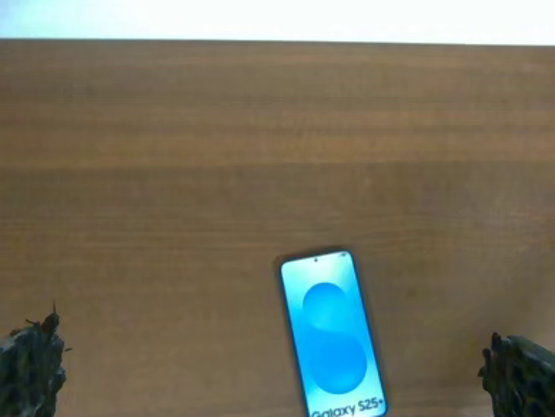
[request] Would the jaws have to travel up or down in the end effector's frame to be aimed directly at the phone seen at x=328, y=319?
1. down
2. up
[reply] 1. down
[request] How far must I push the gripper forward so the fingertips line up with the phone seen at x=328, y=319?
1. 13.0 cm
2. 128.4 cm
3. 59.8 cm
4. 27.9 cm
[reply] 4. 27.9 cm
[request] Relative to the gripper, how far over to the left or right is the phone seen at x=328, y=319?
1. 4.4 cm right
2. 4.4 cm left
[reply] 1. 4.4 cm right
